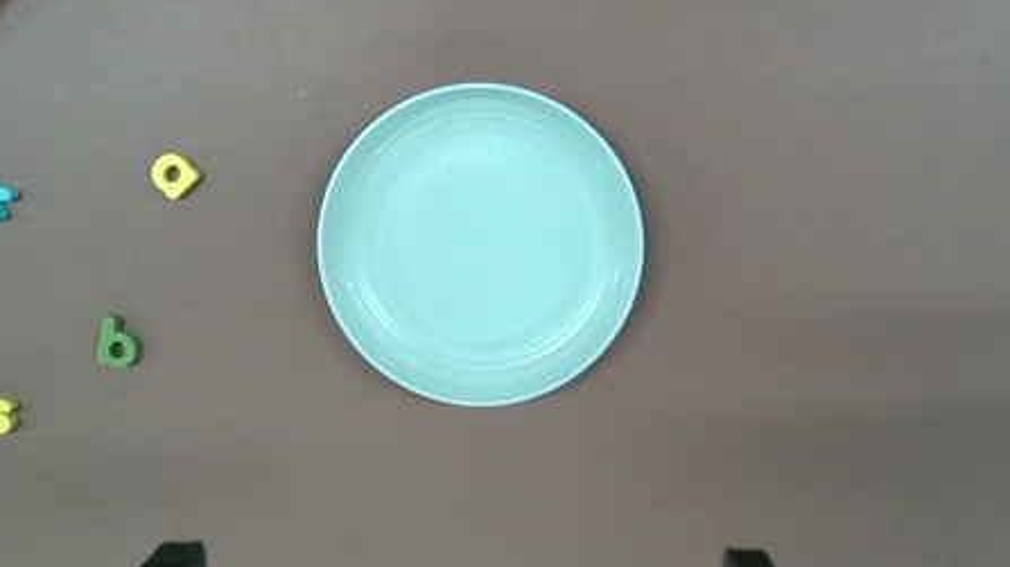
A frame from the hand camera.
[INFO] the green plate width across (cm): 19.8
[INFO] viewer distance to the green plate (cm): 55.2
